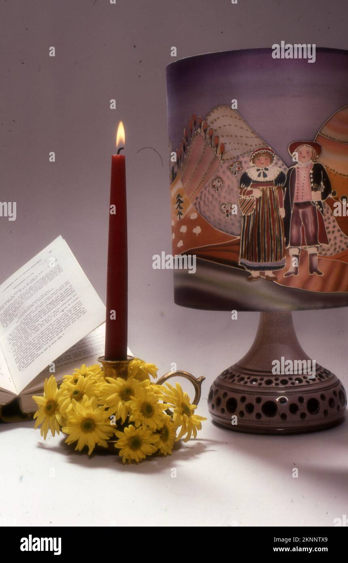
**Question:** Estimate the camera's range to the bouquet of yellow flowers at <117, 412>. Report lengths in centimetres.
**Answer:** 108.7 cm

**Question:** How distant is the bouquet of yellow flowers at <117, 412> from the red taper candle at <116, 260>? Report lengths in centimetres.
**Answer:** 15.9 cm

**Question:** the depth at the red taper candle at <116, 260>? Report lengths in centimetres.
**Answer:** 108.9 cm

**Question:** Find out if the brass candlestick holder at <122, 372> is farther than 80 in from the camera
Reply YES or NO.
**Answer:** NO

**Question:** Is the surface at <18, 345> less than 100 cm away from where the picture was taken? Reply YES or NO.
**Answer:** NO

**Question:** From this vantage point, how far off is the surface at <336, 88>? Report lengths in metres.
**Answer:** 1.143 m

